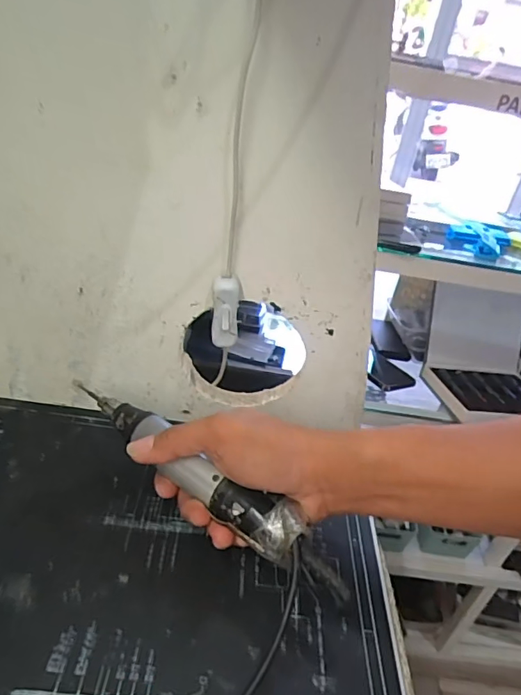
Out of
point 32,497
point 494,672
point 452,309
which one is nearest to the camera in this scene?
point 32,497

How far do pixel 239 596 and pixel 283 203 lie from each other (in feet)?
0.85

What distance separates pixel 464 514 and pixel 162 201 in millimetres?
277

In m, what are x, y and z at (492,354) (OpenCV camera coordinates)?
(0.422, 0.012, 0.893)

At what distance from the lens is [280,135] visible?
304 mm

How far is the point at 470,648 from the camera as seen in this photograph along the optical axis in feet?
3.52

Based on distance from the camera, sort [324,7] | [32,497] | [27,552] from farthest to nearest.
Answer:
[32,497] → [27,552] → [324,7]

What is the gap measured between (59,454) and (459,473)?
11.49 inches

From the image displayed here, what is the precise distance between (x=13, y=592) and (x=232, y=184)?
0.29 m

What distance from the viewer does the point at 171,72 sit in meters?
0.29

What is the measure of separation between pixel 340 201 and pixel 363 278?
5.9 cm

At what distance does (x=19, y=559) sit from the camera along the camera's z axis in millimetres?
314

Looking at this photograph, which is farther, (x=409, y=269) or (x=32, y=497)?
(x=409, y=269)

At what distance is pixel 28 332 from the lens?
383 millimetres

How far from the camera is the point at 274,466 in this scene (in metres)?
0.30

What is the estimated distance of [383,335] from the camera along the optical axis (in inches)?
40.92

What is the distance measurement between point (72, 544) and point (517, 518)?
0.28 m

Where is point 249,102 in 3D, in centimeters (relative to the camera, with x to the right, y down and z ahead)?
(-0.7, -14.7, 29.4)

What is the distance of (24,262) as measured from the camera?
1.153ft

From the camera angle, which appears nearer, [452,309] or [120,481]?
[120,481]

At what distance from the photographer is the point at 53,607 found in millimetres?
294

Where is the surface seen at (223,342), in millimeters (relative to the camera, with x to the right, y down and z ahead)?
(-28, -4, 374)

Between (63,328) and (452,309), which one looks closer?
(63,328)
